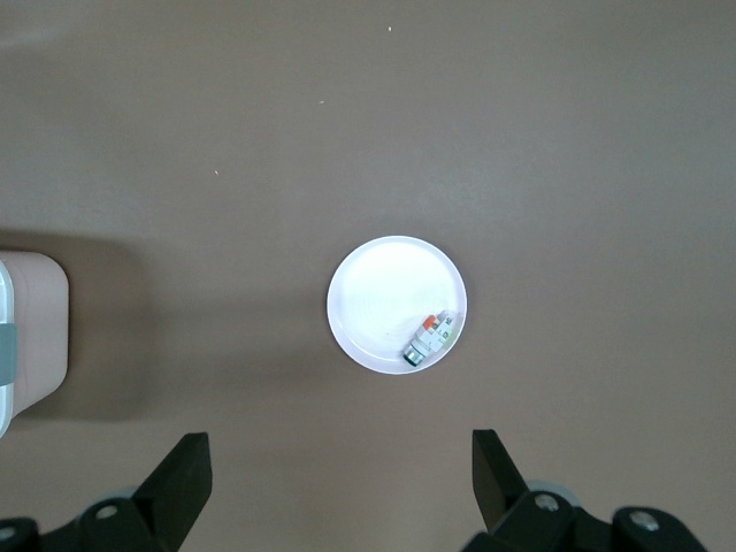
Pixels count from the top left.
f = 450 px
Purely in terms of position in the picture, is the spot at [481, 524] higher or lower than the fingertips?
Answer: lower
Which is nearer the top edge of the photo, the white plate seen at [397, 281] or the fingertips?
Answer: the white plate seen at [397, 281]
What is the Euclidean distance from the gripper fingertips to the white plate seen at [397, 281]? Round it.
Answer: 44 centimeters
